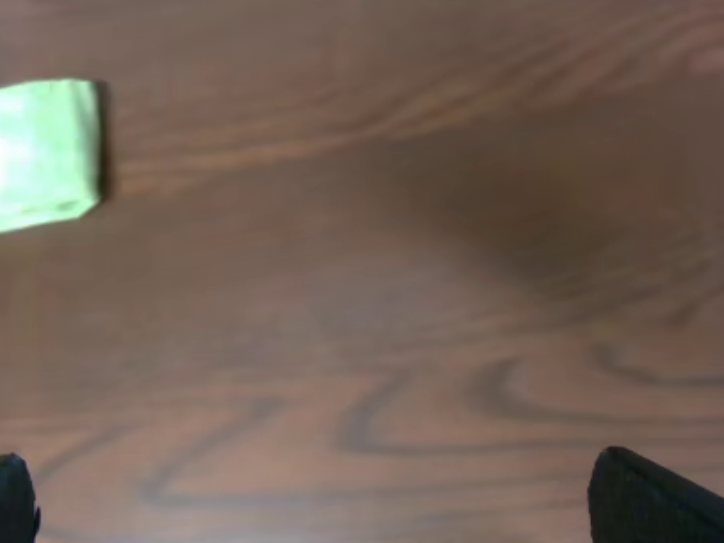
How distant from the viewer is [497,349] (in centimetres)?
39.1

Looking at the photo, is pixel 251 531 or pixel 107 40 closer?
pixel 251 531

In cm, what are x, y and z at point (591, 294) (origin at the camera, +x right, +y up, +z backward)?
(15.1, -1.6, -40.0)

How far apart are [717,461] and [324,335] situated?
25.0 centimetres

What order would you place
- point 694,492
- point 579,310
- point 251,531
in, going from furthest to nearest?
point 579,310 > point 251,531 > point 694,492

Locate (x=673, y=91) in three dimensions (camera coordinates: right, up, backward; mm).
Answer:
(225, 131, -448)

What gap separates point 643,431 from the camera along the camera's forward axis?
370mm

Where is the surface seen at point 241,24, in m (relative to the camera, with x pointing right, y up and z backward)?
(-0.105, 0.214, -0.495)

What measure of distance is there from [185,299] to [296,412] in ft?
0.38

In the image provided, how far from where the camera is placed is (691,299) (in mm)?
396

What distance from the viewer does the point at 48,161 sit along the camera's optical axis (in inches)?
16.48

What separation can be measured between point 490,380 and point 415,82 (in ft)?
0.78

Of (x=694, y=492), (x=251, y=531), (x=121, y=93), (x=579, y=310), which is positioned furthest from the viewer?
(x=121, y=93)

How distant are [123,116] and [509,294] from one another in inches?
13.41

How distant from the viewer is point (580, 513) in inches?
14.01

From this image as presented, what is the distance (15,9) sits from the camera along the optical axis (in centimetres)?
52.0

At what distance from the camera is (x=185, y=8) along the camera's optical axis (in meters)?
0.51

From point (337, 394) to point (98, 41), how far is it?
380mm

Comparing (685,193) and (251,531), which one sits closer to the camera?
(251,531)

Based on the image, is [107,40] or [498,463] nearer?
[498,463]

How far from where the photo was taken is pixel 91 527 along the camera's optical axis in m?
0.36

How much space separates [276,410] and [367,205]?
16.1 centimetres

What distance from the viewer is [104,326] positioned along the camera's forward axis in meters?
0.41
